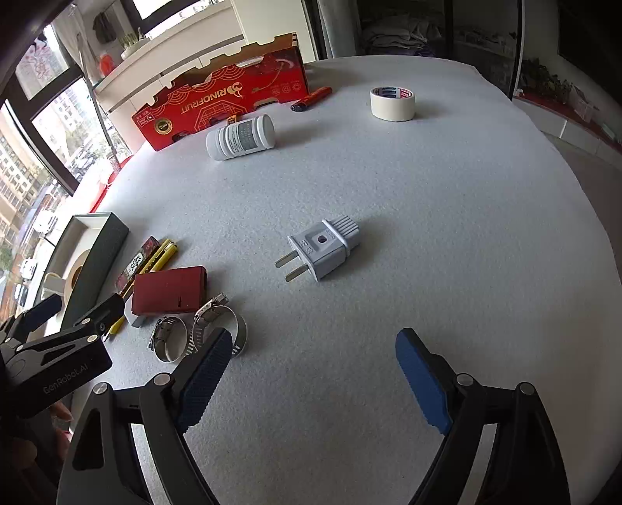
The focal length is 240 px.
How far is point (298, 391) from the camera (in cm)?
12.3
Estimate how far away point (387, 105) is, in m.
0.209
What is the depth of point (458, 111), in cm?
22.4
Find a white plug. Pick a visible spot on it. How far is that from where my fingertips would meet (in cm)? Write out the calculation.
Where the fingertips would meet: at (315, 331), depth ≈ 12.9 cm
White plug: at (322, 246), depth ≈ 14.5 cm
Ahead = object depth − fingertip depth = 14.5 − 12.9 = 1.6 cm
Right of the fingertips ≈ 0.4 cm
Down from the fingertips ≈ -4.8 cm
Distance = √(ahead² + right² + down²) = √(1.6² + 0.4² + (-4.8)²) = 5.1 cm
